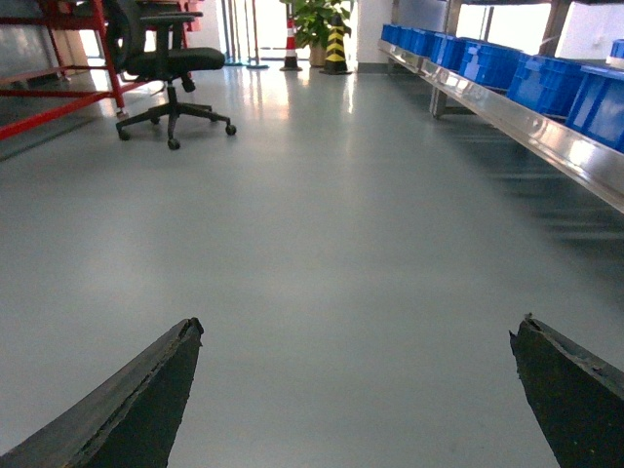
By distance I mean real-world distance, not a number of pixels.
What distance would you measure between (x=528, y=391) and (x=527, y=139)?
51.94 inches

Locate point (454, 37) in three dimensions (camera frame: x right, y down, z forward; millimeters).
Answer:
(710, -1071, 2012)

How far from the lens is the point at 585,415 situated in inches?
2.96

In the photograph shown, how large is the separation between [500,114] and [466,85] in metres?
0.393

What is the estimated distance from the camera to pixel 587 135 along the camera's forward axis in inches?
39.79

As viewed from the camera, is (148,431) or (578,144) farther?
(578,144)

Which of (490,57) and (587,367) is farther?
(490,57)

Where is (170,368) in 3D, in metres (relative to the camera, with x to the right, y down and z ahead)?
(-0.032, 0.027, 0.086)

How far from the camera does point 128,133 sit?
7.193ft

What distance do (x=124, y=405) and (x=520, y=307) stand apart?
1.082m

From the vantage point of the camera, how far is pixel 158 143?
6.976ft

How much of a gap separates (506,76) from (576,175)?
779 mm

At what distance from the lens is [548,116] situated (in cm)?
117.3

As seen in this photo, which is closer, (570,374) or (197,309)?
(570,374)

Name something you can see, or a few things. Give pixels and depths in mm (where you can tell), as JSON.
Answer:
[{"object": "striped bollard", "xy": [333, 44]}, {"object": "steel conveyor rail", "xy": [546, 136], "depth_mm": 1121}]

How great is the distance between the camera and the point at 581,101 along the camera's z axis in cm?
103.9

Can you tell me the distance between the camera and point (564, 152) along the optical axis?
1.041 m

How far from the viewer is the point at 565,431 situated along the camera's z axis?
0.266 ft
